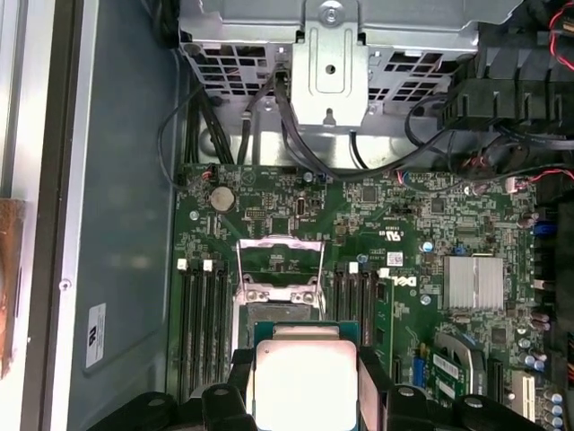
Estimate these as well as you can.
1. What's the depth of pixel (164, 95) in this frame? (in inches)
roughly 10.6 inches
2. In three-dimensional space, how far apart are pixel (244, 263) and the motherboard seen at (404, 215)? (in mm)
roughly 139 millimetres
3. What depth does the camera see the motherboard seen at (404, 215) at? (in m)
roughly 0.298 metres
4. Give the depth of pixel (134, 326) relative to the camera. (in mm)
roughly 232 millimetres
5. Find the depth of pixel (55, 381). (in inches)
roughly 5.7 inches
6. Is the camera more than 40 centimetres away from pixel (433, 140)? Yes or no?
no
